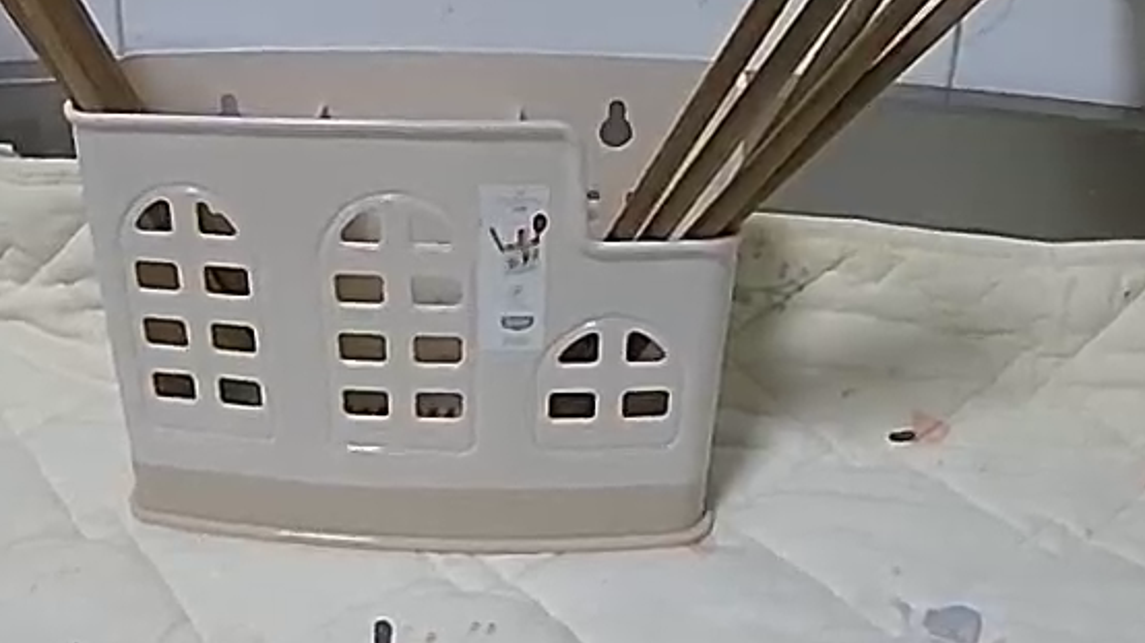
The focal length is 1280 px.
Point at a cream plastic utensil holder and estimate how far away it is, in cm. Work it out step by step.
Position in the image: (370, 329)
Opposite edges: (110, 327), (722, 339)
Apparent span = √((722 - 110)² + (339 - 327)²) = 612 px
True span ≈ 18.6 cm
Distance from the camera = focal length · true span / apparent span = 1280 · 18.6 / 612 = 38.9 cm
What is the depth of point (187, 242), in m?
0.358
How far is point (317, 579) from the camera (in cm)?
38.9
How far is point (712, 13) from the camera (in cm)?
46.8
